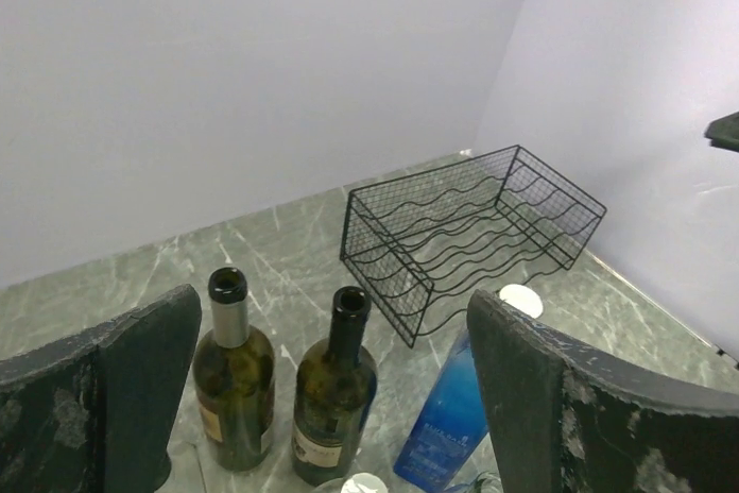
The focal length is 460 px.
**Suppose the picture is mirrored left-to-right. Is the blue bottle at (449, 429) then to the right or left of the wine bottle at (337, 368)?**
left

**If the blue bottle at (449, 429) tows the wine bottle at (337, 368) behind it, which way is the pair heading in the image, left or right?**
right

